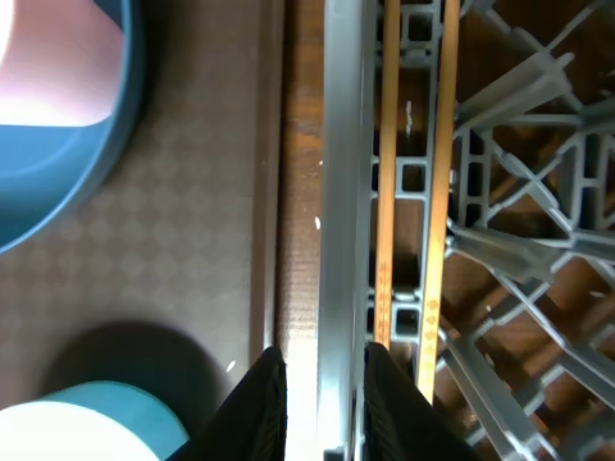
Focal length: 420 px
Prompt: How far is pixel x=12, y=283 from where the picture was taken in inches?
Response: 9.3 inches

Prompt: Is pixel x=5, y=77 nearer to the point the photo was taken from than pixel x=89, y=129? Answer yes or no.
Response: Yes

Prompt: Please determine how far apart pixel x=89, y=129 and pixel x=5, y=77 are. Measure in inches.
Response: 3.3 inches

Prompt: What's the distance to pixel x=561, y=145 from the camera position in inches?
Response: 7.5 inches

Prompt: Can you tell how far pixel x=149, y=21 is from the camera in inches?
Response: 8.6 inches

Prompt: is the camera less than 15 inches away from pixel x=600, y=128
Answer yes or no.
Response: Yes

